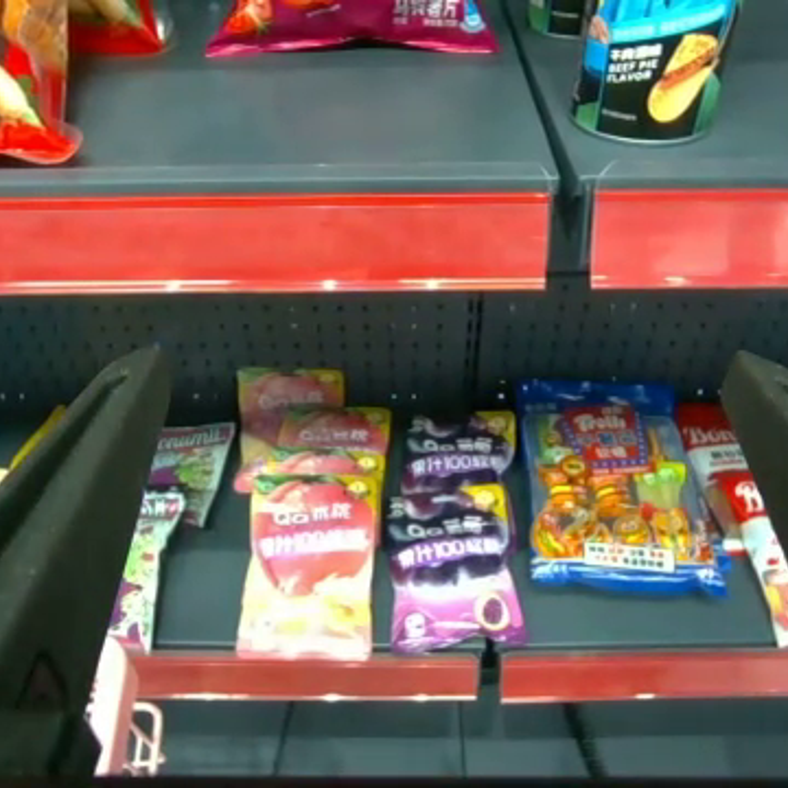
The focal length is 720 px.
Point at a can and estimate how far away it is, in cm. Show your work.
Location: (653, 40)
Opposite edges: (581, 71), (721, 71)
Apparent size = 721 − 581 = 140 px
Real size ≈ 5.9 cm
Depth = focal length × real size / apparent size = 720 × 5.9 / 140 = 30.3 cm
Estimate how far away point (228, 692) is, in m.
0.600
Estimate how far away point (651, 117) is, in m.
0.312
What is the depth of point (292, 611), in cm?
60.0
